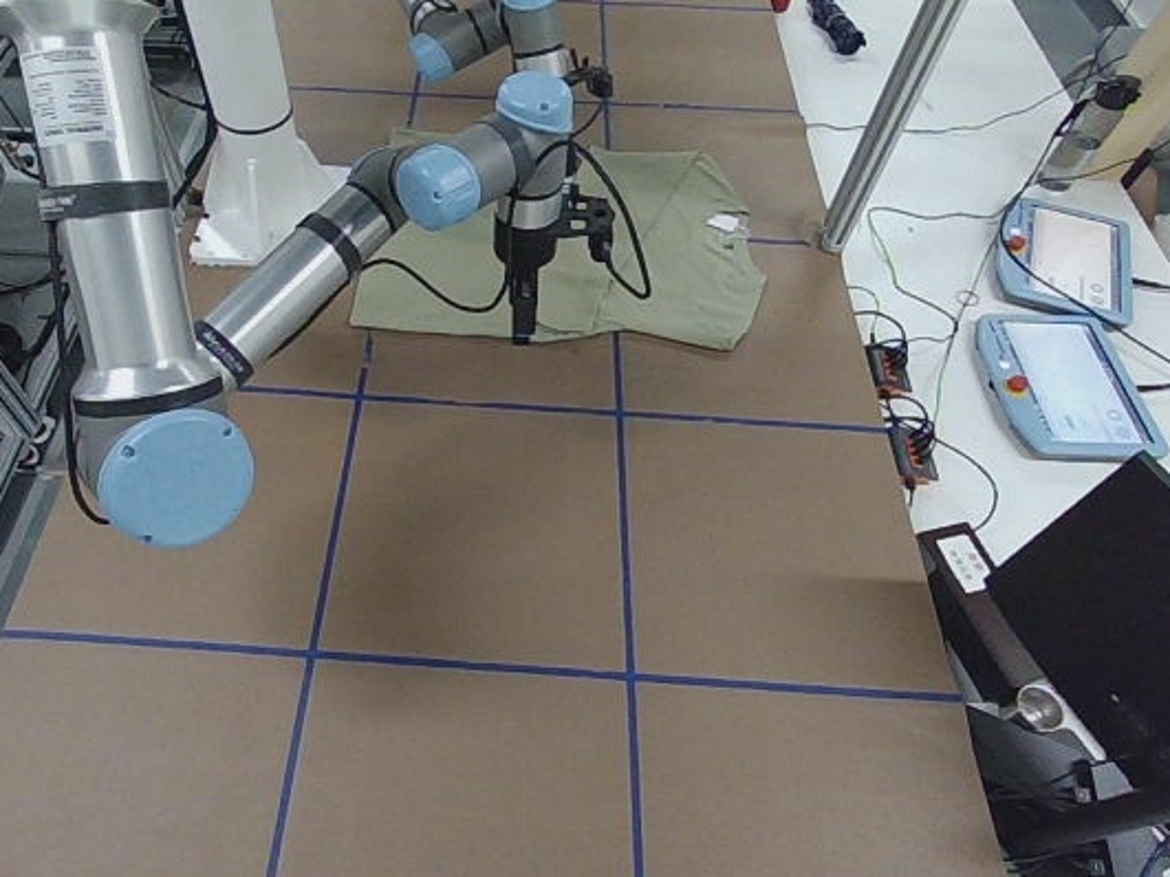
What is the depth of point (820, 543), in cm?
111.0
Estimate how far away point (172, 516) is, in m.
0.64
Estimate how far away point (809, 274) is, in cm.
140.3
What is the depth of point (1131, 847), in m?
0.95
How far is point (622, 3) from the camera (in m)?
1.93
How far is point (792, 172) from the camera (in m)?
1.56
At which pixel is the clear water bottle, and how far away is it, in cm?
(1113, 93), 155.7 cm
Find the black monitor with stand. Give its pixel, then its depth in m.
(1060, 644), 0.928 m
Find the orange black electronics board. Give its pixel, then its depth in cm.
(913, 439), 128.3 cm
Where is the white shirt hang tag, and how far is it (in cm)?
(721, 221), 147.3 cm
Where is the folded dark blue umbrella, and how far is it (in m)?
(847, 38), 1.966 m
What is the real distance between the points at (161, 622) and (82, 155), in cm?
65.3
